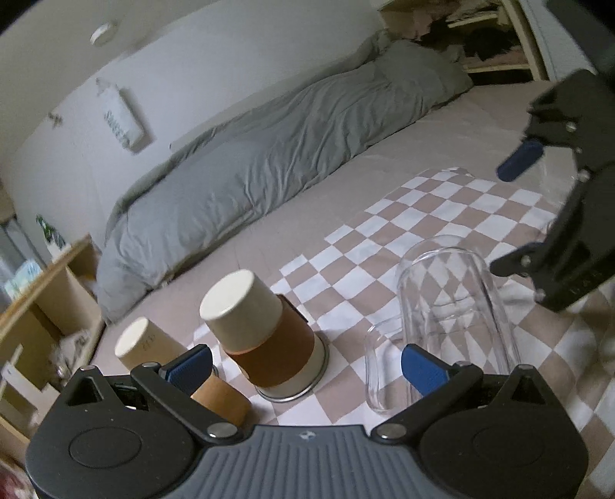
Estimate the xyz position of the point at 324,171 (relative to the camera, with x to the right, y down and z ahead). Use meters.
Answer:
(0.058, -0.370, 0.924)

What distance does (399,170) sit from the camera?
2.228 ft

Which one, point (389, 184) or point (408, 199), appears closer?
point (408, 199)

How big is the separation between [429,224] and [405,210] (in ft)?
0.186

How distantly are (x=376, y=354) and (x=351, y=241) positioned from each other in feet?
0.616

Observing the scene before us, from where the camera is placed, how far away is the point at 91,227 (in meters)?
1.036

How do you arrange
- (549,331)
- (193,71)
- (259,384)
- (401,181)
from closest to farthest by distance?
(549,331) < (259,384) < (401,181) < (193,71)

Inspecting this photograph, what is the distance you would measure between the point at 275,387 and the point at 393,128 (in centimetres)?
103.8

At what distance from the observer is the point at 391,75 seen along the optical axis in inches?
40.70

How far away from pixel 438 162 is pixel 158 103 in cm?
113.7

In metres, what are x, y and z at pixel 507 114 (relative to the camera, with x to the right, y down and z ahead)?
(0.631, -0.522, 0.624)

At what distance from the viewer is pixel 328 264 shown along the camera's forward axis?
366mm

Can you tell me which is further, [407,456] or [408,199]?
[408,199]

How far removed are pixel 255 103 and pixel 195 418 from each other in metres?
1.343

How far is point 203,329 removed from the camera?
0.395 meters

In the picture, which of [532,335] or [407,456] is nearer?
[407,456]

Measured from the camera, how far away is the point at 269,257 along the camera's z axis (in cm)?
66.4

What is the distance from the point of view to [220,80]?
1014 mm

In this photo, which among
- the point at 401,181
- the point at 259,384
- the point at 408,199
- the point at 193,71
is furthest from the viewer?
the point at 193,71

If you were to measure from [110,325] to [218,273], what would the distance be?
0.504m

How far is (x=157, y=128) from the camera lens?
3.291 ft

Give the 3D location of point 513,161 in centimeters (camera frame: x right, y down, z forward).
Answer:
(15.7, -9.1, 16.4)

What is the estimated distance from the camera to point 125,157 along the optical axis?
0.993 m
